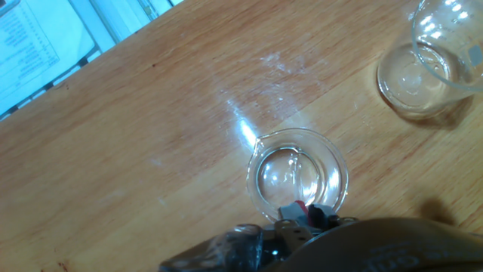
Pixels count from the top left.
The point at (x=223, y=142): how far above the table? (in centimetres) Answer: It's 0.0 cm up.
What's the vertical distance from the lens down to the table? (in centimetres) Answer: The camera is at 33.4 cm.
